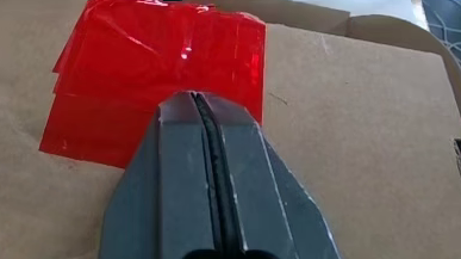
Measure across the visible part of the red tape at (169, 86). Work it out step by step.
Physical span ≈ 5.2 cm
Endpoints: (54, 68), (263, 102)
Span in the image = sqrt((263 - 54)^2 + (102 - 68)^2) = 212 px
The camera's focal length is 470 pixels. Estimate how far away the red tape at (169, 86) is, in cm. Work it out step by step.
Distance from the camera = focal length * physical span / span in the image = 470 * 5.2 / 212 = 11.5 cm
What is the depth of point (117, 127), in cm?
10.6
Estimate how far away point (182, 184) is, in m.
0.064
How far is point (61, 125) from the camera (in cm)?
10.6
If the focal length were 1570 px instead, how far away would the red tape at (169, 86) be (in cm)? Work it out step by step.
Distance from the camera = focal length * physical span / span in the image = 1570 * 5.2 / 212 = 38.5 cm
